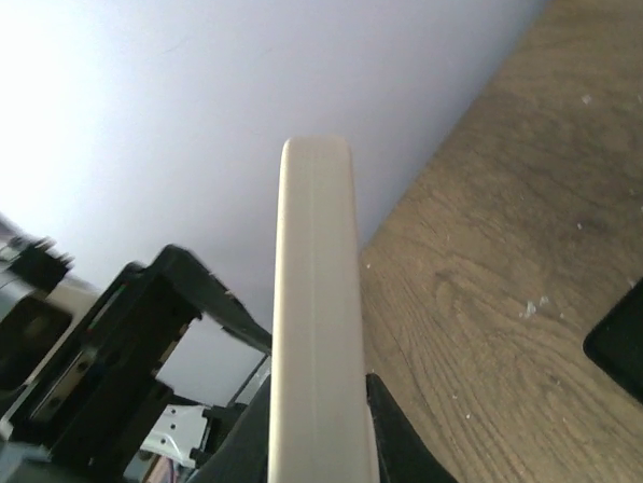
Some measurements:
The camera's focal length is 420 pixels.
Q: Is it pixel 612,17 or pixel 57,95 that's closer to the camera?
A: pixel 612,17
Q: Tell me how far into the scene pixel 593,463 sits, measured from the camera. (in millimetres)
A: 286 millimeters
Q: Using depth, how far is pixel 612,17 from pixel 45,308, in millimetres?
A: 620 millimeters
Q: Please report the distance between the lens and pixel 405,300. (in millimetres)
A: 558 millimeters
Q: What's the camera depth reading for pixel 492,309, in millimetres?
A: 426 millimeters
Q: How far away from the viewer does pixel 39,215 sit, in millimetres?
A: 679 millimeters
